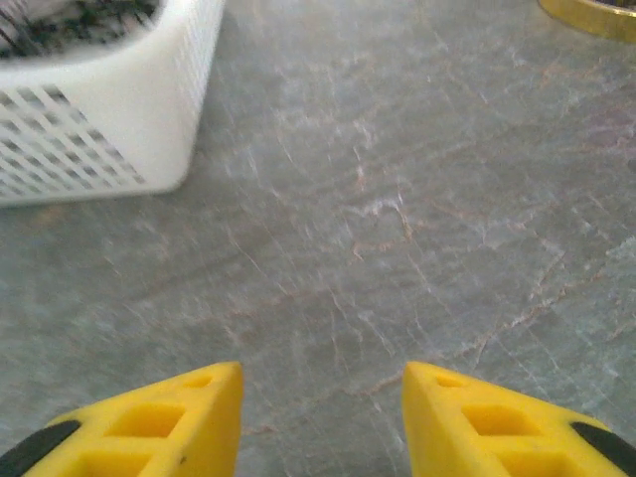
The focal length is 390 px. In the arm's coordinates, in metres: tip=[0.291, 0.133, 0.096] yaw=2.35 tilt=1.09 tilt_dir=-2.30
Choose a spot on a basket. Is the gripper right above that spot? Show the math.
Basket: pixel (100, 123)
Going straight down, the gripper lands at: (346, 437)
Gap right in the image ≈ -0.100 m
Gap up in the image ≈ 0.114 m
Image right, in the arm's axes = (cos(yaw), sin(yaw)) = (cos(2.35), sin(2.35)) = (-0.703, 0.711)
Image up, in the arm's axes = (-sin(yaw), cos(yaw)) = (-0.711, -0.703)
Move = gap right * image right + gap up * image up = -0.100 * (-0.703, 0.711) + 0.114 * (-0.711, -0.703) = (-0.011, -0.151) m
Goal = tip + move = (0.291, 0.133) + (-0.011, -0.151) = (0.280, -0.018) m
Distance to move = sqrt((-0.011)^2 + (-0.151)^2) = 0.151 m
Lined up (within 0.02 m)? 0.151 >= 0.02, so no
